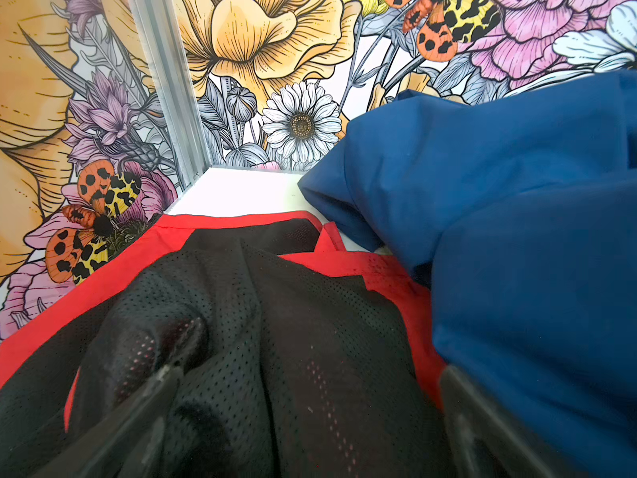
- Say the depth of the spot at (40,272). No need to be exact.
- 26 cm.
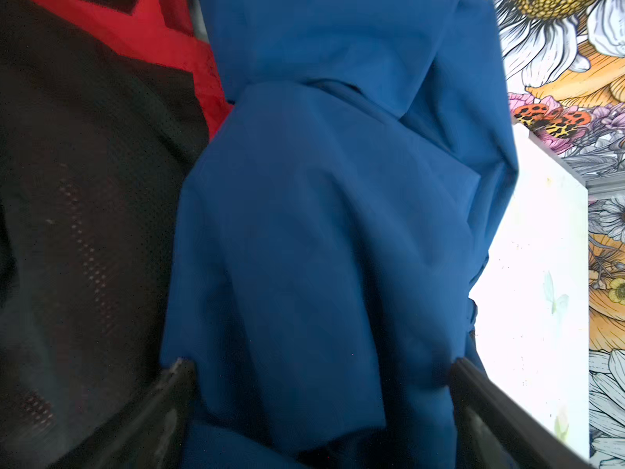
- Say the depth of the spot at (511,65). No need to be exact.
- 42 cm.
